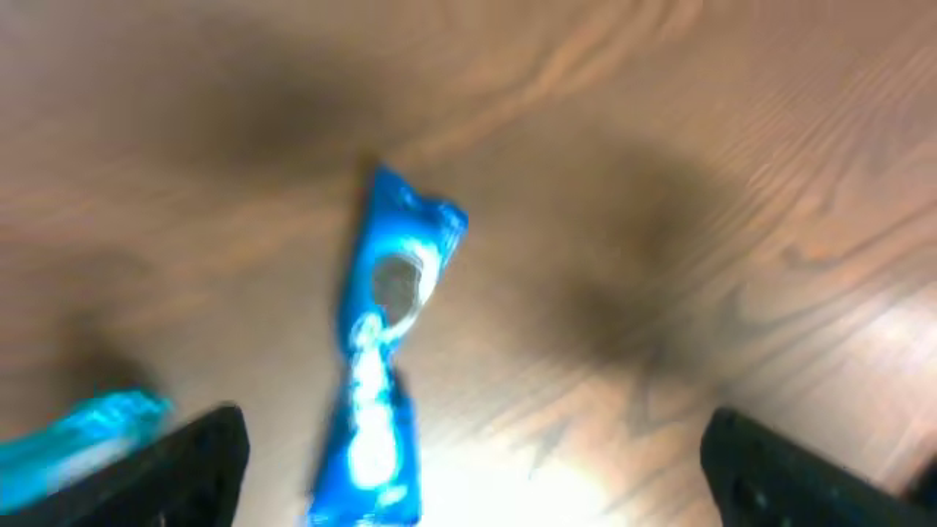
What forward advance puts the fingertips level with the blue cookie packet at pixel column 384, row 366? 128 mm
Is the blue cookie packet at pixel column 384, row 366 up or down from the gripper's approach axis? down
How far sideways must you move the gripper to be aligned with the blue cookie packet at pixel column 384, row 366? 45 mm left
